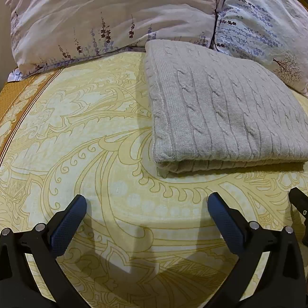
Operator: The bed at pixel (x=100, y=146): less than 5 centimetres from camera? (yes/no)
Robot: No
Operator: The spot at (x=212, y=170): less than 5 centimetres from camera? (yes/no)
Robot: No
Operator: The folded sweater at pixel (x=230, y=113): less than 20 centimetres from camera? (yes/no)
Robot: Yes
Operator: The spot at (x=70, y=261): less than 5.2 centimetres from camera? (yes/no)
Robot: No
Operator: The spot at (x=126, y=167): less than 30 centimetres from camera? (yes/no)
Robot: Yes
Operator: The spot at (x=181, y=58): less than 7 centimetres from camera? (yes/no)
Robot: No
